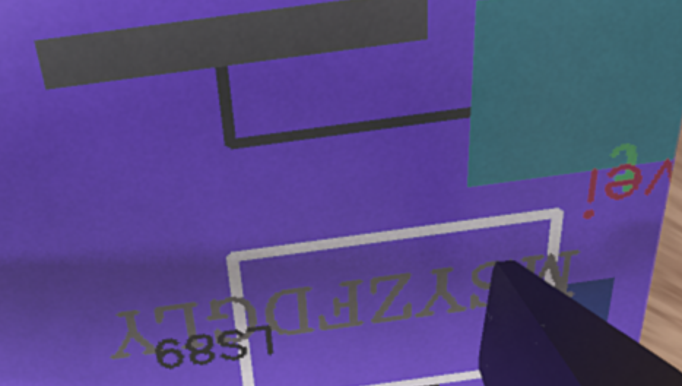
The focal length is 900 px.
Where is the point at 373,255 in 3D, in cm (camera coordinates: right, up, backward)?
(0.4, -0.8, -12.3)

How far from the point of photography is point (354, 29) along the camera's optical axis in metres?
0.10

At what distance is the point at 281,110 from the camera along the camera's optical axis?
0.11m

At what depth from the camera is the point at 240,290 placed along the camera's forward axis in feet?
0.40

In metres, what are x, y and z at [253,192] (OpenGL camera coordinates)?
(-0.011, 0.000, -0.114)

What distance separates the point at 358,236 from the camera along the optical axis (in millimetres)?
121

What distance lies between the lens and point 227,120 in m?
0.11

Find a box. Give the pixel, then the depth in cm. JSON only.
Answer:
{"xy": [145, 176], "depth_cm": 11.0}

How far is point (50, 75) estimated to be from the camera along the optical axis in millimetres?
100

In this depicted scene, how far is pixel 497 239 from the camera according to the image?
4.94 inches

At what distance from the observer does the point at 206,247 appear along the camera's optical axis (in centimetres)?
11.7
